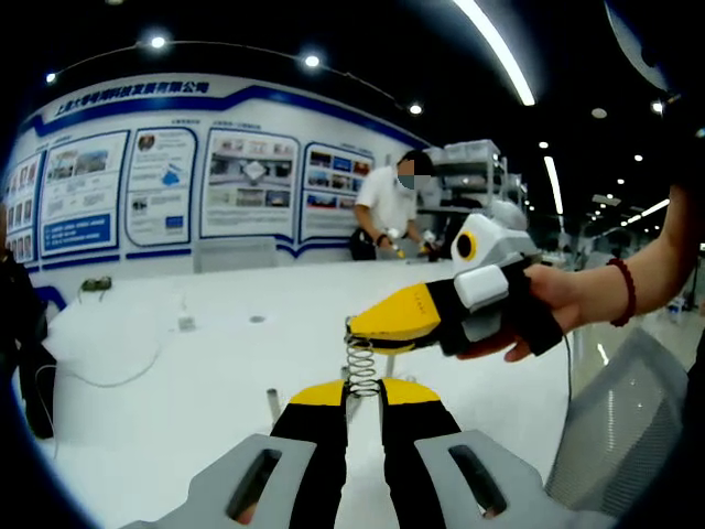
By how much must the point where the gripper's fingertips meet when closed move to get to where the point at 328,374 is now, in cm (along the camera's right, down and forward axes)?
(-4.7, 10.4, 22.1)

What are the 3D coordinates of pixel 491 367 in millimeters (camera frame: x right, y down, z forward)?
(244, 177, 344)

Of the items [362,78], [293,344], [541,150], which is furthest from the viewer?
[541,150]

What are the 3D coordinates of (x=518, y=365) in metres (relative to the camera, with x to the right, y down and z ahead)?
(0.307, 0.182, 0.339)

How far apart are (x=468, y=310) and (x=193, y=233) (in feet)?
7.330

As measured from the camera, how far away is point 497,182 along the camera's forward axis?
9.598 feet

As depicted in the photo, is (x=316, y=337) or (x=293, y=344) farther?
(x=316, y=337)

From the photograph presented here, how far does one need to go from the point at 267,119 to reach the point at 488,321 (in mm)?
2525

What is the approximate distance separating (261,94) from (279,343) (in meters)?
2.485

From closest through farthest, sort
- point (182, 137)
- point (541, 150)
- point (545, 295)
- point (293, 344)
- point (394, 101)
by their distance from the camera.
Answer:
point (545, 295) → point (293, 344) → point (182, 137) → point (394, 101) → point (541, 150)

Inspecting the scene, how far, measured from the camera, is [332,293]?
2.478 feet

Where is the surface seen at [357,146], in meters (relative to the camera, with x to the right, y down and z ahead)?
(0.006, -1.525, 2.595)

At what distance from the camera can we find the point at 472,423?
8.73 inches

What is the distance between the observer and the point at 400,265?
55.17 inches

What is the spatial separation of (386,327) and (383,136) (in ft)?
10.827

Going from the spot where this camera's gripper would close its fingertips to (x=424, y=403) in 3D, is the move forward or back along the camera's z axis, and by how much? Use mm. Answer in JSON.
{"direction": "back", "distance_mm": 40}

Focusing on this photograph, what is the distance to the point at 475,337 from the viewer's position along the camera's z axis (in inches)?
4.96

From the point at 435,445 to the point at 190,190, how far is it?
2281 mm

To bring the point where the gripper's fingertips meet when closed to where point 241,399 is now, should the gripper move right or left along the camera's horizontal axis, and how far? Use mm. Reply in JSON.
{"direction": "left", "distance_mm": 157}

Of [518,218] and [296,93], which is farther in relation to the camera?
[296,93]

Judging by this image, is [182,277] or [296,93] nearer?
[182,277]

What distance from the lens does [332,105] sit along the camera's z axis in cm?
225.3

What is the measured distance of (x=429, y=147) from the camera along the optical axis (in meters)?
3.461

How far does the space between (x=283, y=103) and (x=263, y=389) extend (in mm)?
2605

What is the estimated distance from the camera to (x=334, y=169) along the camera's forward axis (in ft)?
8.121

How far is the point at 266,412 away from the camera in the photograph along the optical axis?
9.28 inches

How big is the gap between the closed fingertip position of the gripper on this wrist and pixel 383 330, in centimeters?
2.9
